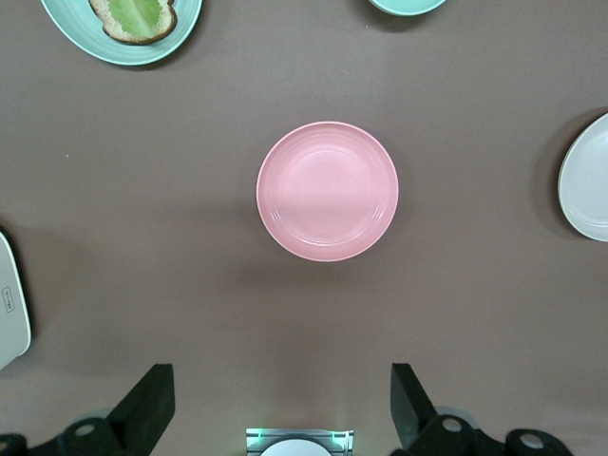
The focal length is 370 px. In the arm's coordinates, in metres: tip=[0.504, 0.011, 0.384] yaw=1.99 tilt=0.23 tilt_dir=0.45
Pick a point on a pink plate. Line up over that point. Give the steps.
Pink plate: pixel (328, 187)
Where the gripper would land: (297, 190)
Offset right in the image ~ 0.045 m
Offset up in the image ~ 0.004 m
Image right, in the arm's axes = (cos(yaw), sin(yaw)) = (cos(1.99), sin(1.99)) = (-0.407, 0.913)
Image up, in the arm's axes = (-sin(yaw), cos(yaw)) = (-0.913, -0.407)
Move = offset right * image right + offset up * image up = 0.045 * (-0.407, 0.913) + 0.004 * (-0.913, -0.407) = (-0.022, 0.039) m
Goal = tip + move = (0.504, 0.011) + (-0.022, 0.039) = (0.482, 0.050) m
Length of the move = sqrt((-0.022)**2 + 0.039**2) = 0.045 m
Lined up before the move (within 0.02 m)? 0.045 >= 0.02, so no
